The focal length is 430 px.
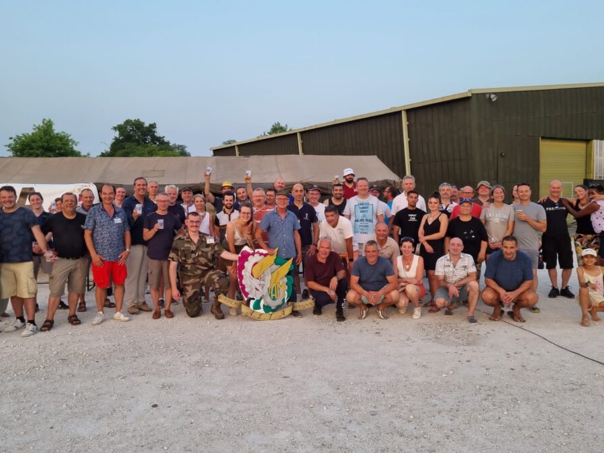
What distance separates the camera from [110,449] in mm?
2756

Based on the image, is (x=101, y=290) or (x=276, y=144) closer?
(x=101, y=290)

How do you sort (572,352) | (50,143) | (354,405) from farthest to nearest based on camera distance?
(50,143) > (572,352) > (354,405)

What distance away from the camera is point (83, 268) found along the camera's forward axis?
560 cm

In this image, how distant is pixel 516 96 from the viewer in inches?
662

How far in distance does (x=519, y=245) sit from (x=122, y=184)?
985 cm

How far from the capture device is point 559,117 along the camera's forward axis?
1745 cm

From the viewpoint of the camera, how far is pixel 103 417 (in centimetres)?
317

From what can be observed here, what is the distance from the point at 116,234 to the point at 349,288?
3.21 m

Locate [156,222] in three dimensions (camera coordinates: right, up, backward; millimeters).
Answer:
(-2001, 55, -5850)

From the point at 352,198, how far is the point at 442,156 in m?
12.3

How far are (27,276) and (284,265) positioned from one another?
322 centimetres

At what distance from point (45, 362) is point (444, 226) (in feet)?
16.5

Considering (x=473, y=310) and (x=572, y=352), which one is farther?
(x=473, y=310)

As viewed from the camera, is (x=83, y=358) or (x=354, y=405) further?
(x=83, y=358)

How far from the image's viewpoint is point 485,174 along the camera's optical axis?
16.8 meters

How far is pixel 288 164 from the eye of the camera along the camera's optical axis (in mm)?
13877

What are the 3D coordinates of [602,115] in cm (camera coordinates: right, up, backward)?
(1247, 459, -1805)

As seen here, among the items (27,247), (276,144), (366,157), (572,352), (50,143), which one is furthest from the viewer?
(50,143)

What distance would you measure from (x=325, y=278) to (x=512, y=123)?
14.3 metres

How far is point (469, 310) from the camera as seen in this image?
5432 millimetres

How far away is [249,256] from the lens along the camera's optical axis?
18.9 ft

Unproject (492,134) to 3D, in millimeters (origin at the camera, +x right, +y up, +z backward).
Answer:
(7316, 3526, -16627)
